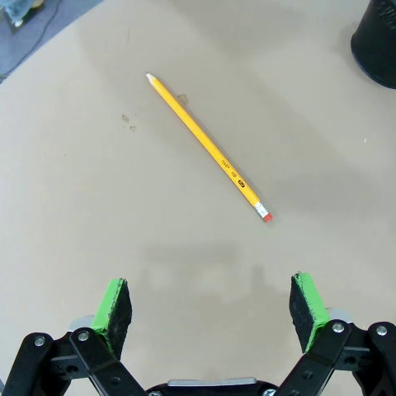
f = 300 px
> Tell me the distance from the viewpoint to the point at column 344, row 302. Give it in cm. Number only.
22.1
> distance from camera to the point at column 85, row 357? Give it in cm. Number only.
8.2
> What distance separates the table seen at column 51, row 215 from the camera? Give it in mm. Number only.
272
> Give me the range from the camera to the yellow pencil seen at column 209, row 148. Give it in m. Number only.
0.251
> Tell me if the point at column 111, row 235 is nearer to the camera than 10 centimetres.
no
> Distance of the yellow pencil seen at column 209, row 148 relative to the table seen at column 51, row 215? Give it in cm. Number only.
16.7
